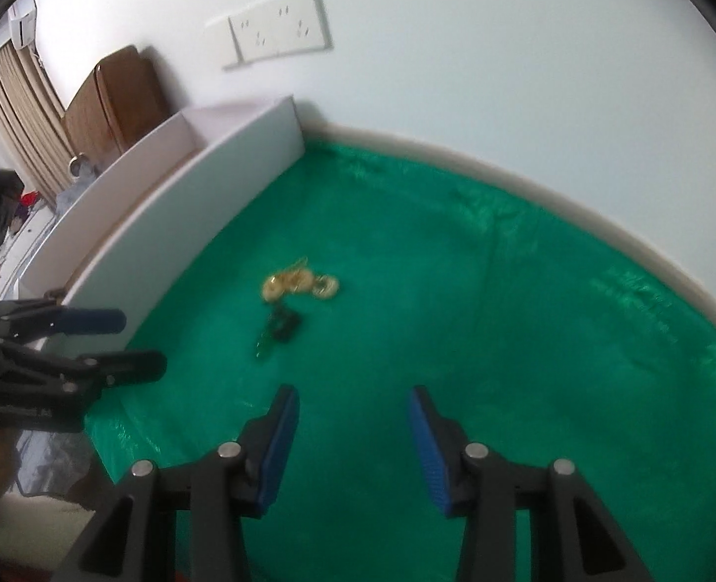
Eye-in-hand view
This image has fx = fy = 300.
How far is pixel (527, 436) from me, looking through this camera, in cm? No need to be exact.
Close to 19 centimeters.
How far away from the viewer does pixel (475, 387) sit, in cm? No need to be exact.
I'd say 22 centimeters.
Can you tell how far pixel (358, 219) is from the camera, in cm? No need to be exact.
Depth: 33 centimeters.
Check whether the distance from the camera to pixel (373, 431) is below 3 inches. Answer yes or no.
No
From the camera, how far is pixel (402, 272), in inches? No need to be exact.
Around 11 inches.
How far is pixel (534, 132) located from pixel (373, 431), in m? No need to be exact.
They're about 0.31 meters apart.
